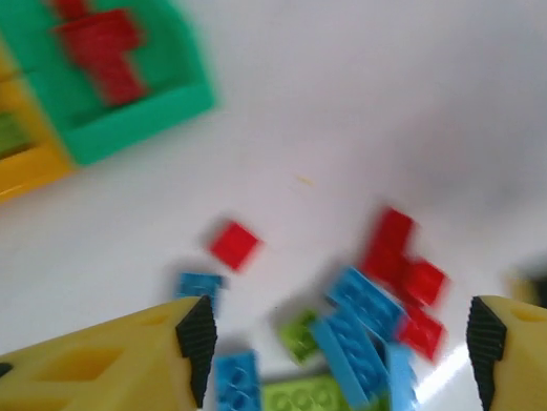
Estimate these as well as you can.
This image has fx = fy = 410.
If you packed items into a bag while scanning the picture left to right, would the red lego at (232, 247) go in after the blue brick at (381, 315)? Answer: No
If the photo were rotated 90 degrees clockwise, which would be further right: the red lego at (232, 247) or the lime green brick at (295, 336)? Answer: The red lego
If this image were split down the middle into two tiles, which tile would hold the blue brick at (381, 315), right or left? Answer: Right
